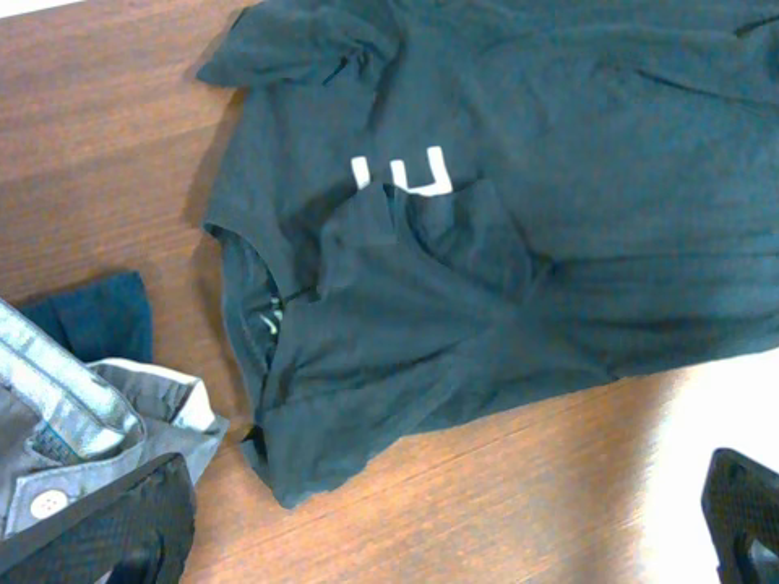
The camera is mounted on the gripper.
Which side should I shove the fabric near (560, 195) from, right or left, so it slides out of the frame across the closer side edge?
left

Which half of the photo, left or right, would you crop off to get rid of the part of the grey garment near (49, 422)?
left

